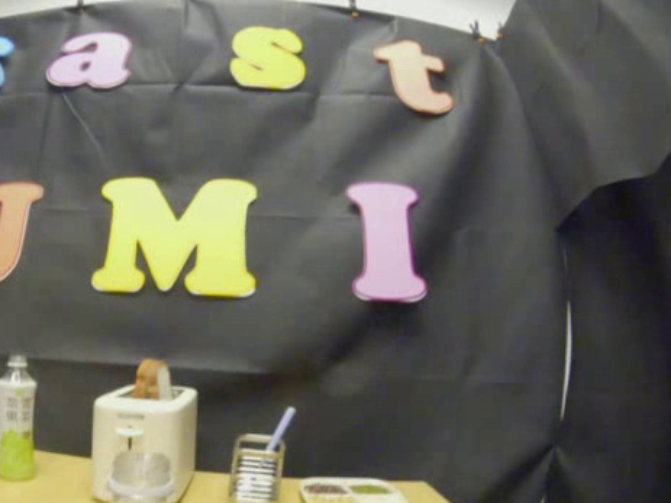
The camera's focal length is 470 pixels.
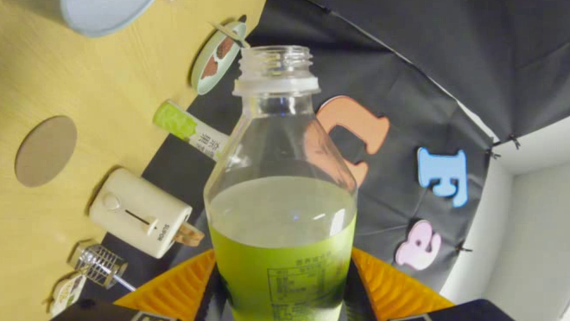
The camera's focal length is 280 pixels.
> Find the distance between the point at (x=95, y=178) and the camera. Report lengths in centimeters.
42.7
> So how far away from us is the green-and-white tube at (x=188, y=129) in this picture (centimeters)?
49.4
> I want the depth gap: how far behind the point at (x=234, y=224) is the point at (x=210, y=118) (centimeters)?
65.0
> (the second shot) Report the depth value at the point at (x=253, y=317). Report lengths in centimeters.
11.1
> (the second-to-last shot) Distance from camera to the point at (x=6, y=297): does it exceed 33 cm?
Yes.
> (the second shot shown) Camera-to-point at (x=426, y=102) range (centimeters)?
99.9
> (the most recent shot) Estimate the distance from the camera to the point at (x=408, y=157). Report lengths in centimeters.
97.4
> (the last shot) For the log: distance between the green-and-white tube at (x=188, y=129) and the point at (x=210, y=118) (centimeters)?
26.3
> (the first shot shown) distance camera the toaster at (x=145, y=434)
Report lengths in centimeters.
51.2
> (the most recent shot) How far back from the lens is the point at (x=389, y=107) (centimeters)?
94.3
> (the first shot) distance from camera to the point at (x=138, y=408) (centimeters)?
52.4
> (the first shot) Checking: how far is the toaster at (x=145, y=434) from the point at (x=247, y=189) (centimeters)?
60.9
